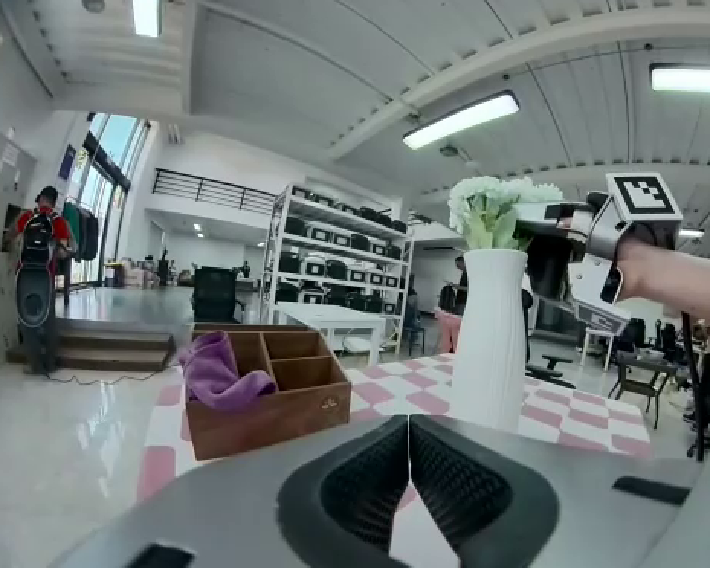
Roughly how far is the spot at pixel (405, 217) from the vase at (495, 336) in the actual scene? No need to be exact.

The distance is about 408 centimeters.

